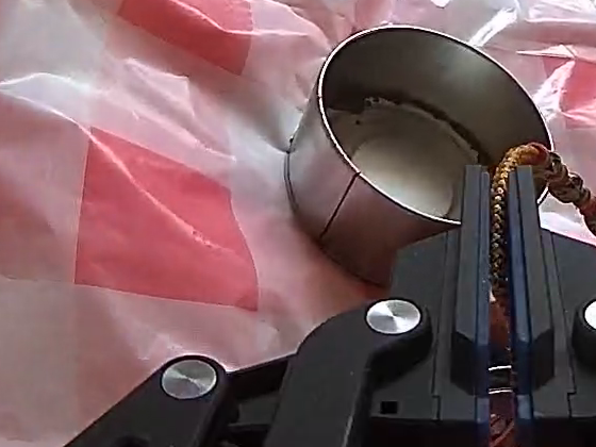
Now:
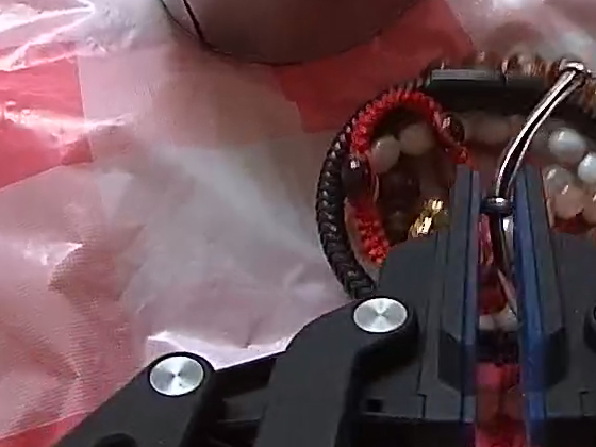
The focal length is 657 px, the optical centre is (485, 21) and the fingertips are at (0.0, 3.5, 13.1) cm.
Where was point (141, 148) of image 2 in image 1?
[287, 315]
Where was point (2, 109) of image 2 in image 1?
[186, 233]
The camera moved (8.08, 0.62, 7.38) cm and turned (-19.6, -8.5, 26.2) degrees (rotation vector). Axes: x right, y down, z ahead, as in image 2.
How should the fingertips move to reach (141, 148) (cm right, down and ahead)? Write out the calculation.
Match in image 1: (287, 315)
Lens distortion: too large to triangulate
Estimated depth ≈ 14.2 cm
Right of the camera ≈ -8.4 cm
Down from the camera ≈ 3.1 cm
From the fingertips = (right, down, depth) − fingertips = (-8.4, 3.1, 14.2) − (0.0, 3.5, 13.1) = (-8.4, -0.4, 1.1) cm
Between the fingers? no
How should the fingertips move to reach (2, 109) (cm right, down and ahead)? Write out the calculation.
Match in image 1: (186, 233)
Lens distortion: too large to triangulate
Estimated depth ≈ 13.5 cm
Right of the camera ≈ -12.5 cm
Down from the camera ≈ 2.3 cm
From the fingertips = (right, down, depth) − fingertips = (-12.5, 2.3, 13.5) − (0.0, 3.5, 13.1) = (-12.5, -1.2, 0.4) cm
Between the fingers? no
